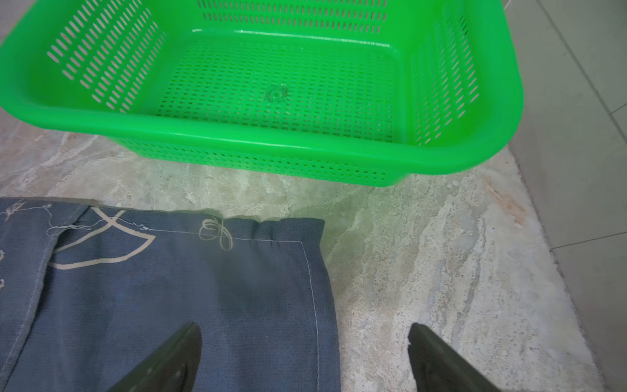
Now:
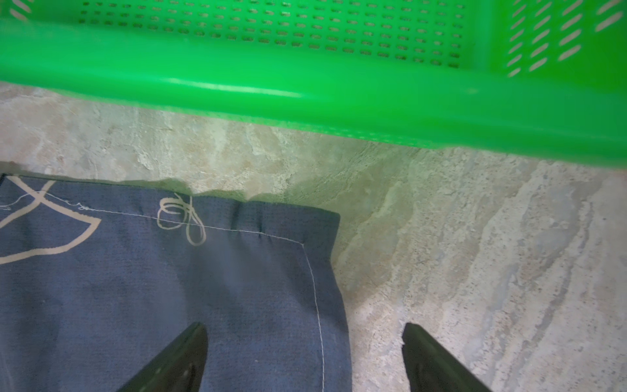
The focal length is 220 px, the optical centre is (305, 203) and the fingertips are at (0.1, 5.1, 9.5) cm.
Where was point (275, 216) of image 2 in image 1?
[283, 227]
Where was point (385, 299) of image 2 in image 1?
[359, 286]
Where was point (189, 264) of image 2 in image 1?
[219, 265]
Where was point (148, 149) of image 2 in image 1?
[193, 190]
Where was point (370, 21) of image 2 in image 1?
[338, 118]
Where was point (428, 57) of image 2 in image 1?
[373, 137]
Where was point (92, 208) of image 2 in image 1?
[150, 228]
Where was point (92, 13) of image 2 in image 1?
[165, 111]
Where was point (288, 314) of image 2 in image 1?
[290, 300]
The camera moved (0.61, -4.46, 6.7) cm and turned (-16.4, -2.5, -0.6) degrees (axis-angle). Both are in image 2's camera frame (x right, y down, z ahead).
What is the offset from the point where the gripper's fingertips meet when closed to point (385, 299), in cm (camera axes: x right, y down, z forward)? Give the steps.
Same point in image 1: (359, 286)
Lens distortion: small
Corrected for the turn = (359, 286) rotated by (16.4, 2.5, 0.6) degrees = (365, 221)
Shift in y = 221 - 299 = -78 px
Pixels from centre = 221 - 203 = 18 px
Depth = (focal length · move down - pixels from centre · move ahead) / shift = (220 · (-4.46) - 18 · 6.7) / (-78) = (-981.2 - 120.6) / (-78) = -1101.8 / (-78) = 14.1 cm
Right of the camera ≈ 5.1 cm
Down from the camera ≈ 5.7 cm
Offset = (right, down, depth) - fingertips = (5.1, 5.7, 14.1) - (0.1, 5.1, 9.5) = (5.0, 0.6, 4.6) cm
If I closed now, would that point be between the fingertips? no
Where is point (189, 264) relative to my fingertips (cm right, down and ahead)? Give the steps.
Same point in image 1: (219, 265)
Lens distortion: small
Corrected for the turn = (219, 265) rotated by (16.4, 2.5, 0.6) degrees = (233, 199)
Shift in y = 199 - 264 = -65 px
Pixels from centre = 199 - 203 = -4 px
Depth = (focal length · move down - pixels from centre · move ahead) / shift = (220 · (-4.46) - (-4) · 6.7) / (-65) = (-981.2 - (-26.8)) / (-65) = -954.4 / (-65) = 14.7 cm
Right of the camera ≈ -7.7 cm
Down from the camera ≈ 3.8 cm
Offset = (right, down, depth) - fingertips = (-7.7, 3.8, 14.7) - (0.1, 5.1, 9.5) = (-7.8, -1.3, 5.2) cm
If I closed now, would that point be between the fingertips? no
